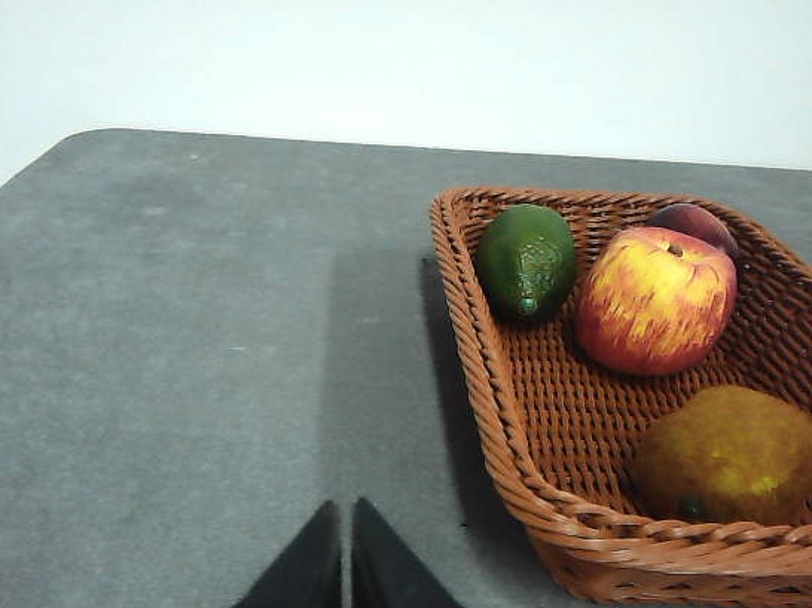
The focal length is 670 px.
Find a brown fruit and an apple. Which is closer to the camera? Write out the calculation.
Brown fruit: pixel (727, 455), depth ~ 24.0 cm
Apple: pixel (658, 296), depth ~ 31.1 cm
Comparison: 24.0 < 31.1
Closer to the camera: brown fruit
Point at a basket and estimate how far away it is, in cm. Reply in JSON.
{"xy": [515, 433], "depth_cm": 22.8}
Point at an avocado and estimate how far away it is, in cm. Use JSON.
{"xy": [528, 262], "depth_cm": 35.8}
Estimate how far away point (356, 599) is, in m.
0.113
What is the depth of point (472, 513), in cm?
27.8
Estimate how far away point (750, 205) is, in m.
0.613
